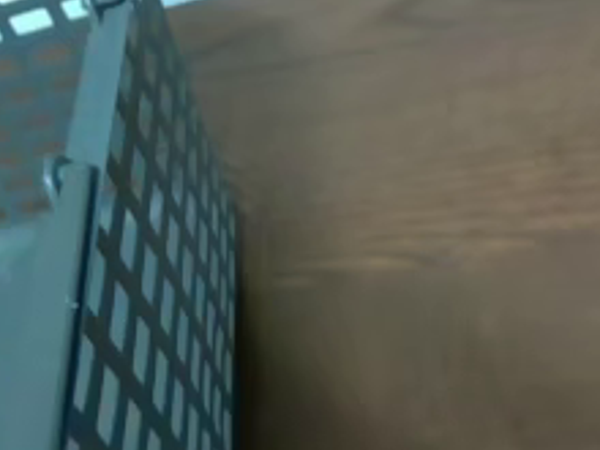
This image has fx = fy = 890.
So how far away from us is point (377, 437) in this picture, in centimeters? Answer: 49.3 centimeters
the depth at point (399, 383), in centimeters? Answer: 50.9 centimeters
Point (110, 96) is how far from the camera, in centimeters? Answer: 29.7 centimeters
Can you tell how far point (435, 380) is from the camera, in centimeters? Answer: 50.5 centimeters
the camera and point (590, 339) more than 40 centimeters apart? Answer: yes
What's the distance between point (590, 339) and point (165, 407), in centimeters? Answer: 25.9 centimeters
